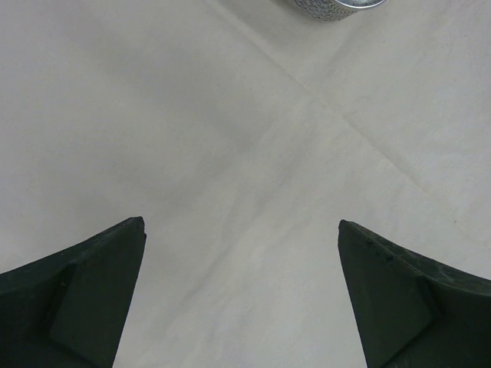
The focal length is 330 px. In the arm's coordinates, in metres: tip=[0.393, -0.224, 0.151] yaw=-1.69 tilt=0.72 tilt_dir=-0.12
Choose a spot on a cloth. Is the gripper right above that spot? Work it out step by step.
Cloth: at (242, 122)
Spot straight below the gripper: (242, 184)
Offset right in the picture ≈ 0.000 m
Offset up in the picture ≈ 0.050 m
Picture right, in the arm's axes = (cos(yaw), sin(yaw)) = (cos(-1.69), sin(-1.69)) = (-0.119, -0.993)
Picture up, in the arm's axes = (-sin(yaw), cos(yaw)) = (0.993, -0.119)
Move = offset right × picture right + offset up × picture up = 0.000 × (-0.119, -0.993) + 0.050 × (0.993, -0.119) = (0.050, -0.006) m
New position = tip + move = (0.393, -0.224) + (0.050, -0.006) = (0.443, -0.230) m
Distance to move = √(0.050² + (-0.006)²) = 0.050 m
Lined up (within 0.02 m)? 0.050 ≥ 0.02, so no
